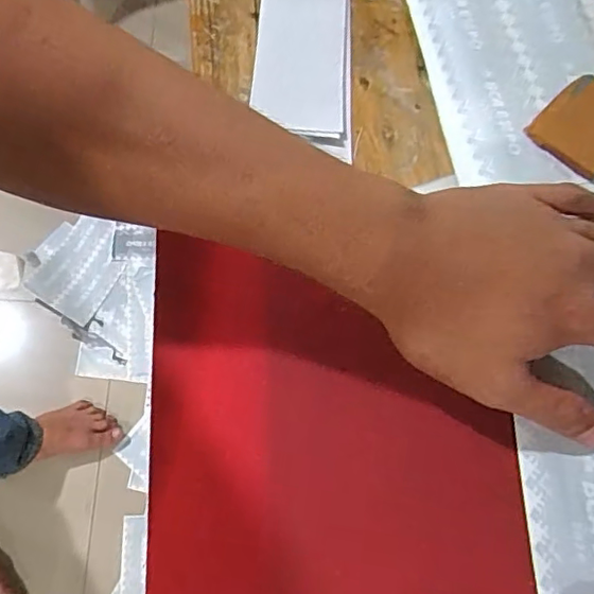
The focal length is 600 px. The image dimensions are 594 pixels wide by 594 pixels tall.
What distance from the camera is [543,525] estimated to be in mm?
300

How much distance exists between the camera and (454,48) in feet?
1.782

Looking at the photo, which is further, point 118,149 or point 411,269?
point 411,269

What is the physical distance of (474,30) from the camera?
0.547m

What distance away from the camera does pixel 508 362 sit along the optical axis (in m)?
0.280

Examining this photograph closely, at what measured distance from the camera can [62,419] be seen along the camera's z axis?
104.4 cm

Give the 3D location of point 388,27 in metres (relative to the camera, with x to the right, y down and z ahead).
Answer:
(0.077, -0.235, 0.553)

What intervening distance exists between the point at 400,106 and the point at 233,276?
0.275 m

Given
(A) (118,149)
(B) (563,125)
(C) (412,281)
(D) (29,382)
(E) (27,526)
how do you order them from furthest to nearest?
(D) (29,382) > (E) (27,526) > (B) (563,125) > (C) (412,281) > (A) (118,149)

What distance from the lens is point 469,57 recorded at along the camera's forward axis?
1.763 ft

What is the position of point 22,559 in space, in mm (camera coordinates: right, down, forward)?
(-487, 467, 989)

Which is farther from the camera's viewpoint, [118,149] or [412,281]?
[412,281]

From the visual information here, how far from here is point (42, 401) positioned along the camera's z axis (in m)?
1.099

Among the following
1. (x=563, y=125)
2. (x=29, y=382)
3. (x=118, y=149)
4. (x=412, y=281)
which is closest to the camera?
(x=118, y=149)

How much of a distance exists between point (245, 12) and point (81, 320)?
781mm

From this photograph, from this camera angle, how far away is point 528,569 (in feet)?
0.951

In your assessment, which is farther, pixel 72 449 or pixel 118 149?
pixel 72 449

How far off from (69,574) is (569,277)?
3.302 feet

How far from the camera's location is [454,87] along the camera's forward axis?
529mm

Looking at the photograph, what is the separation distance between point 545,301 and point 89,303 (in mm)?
1022

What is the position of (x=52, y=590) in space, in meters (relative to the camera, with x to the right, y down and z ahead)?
(-0.428, 0.514, 0.977)

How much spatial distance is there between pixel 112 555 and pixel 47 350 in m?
0.411

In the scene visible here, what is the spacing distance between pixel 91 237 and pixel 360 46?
0.826m
